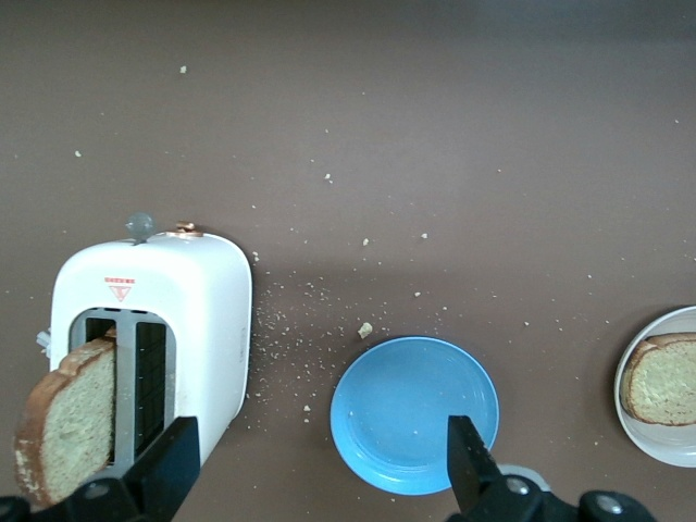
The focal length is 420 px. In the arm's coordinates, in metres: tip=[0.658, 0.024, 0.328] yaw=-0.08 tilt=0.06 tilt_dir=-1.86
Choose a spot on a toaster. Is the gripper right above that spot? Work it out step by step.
Toaster: pixel (207, 314)
Where the gripper would land: (346, 276)
Offset right in the picture ≈ -0.114 m
Offset up in the picture ≈ -0.005 m
Picture right, in the arm's axes = (cos(yaw), sin(yaw)) = (cos(-0.08), sin(-0.08)) = (0.997, -0.080)
Picture up, in the arm's axes = (-sin(yaw), cos(yaw)) = (0.080, 0.997)
Move = offset right × picture right + offset up × picture up = -0.114 × (0.997, -0.080) + (-0.005) × (0.080, 0.997) = (-0.114, 0.004) m
Target = tip + move = (0.658, 0.024) + (-0.114, 0.004) = (0.544, 0.028) m
Length of the move = √((-0.114)² + 0.004²) = 0.114 m
Lined up (within 0.02 m)? 0.114 ≥ 0.02, so no
